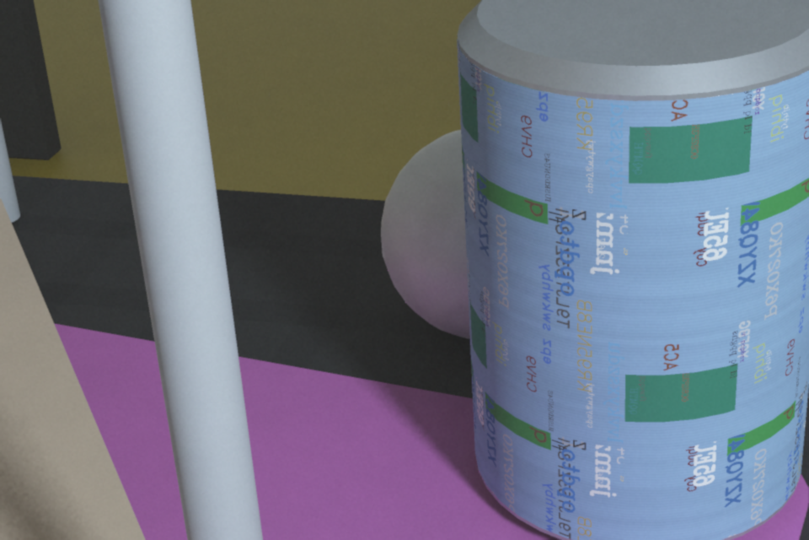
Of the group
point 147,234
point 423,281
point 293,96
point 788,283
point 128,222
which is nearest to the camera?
point 147,234

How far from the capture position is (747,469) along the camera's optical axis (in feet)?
0.97

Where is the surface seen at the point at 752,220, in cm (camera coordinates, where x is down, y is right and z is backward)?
(-0.9, 6.5, -26.7)

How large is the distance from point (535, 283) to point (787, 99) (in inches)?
2.30

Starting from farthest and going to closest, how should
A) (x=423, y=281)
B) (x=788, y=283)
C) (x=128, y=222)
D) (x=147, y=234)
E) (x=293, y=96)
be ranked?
1. (x=293, y=96)
2. (x=128, y=222)
3. (x=423, y=281)
4. (x=788, y=283)
5. (x=147, y=234)

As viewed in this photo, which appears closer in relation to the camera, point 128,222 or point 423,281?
point 423,281

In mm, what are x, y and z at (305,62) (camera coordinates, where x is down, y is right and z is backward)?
(-356, -170, -2463)

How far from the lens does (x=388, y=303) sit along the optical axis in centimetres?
41.0

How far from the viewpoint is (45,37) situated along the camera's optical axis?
2662 mm

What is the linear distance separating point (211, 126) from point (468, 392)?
1.91 m

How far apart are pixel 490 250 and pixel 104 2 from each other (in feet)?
0.44

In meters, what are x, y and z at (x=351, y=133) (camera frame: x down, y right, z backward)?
(-0.206, -0.080, -2.173)

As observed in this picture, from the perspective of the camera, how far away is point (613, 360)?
0.915 feet

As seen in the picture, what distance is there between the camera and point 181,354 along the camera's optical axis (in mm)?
187

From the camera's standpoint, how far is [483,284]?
0.30m

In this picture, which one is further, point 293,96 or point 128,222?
point 293,96

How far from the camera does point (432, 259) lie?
0.36 metres

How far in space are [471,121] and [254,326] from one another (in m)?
0.14

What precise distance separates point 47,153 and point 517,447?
1932mm

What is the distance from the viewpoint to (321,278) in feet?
1.40

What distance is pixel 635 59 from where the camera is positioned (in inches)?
10.10

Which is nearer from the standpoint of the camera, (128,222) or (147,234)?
(147,234)

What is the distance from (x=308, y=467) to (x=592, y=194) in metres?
0.11
